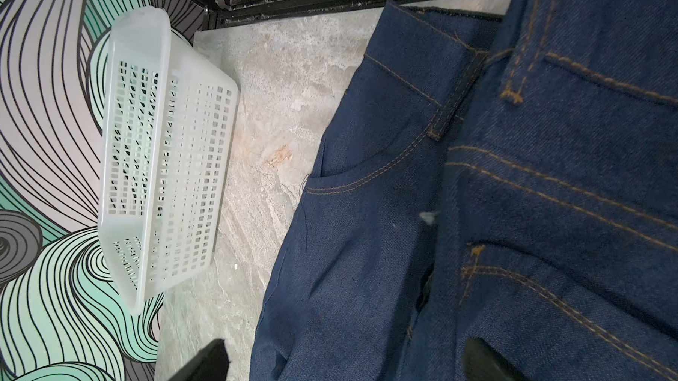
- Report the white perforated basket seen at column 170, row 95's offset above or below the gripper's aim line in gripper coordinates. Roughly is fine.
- up: 7 centimetres
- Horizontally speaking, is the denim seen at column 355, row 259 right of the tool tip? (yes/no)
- yes
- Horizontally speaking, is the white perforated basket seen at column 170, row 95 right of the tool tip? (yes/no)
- no
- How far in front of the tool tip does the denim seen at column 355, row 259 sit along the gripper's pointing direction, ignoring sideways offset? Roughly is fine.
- 13 centimetres
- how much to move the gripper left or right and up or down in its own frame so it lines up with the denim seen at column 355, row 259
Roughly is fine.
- right: 1 centimetre and down: 6 centimetres
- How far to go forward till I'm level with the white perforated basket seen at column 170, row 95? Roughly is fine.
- 23 centimetres
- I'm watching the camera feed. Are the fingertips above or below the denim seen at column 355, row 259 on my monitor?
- below
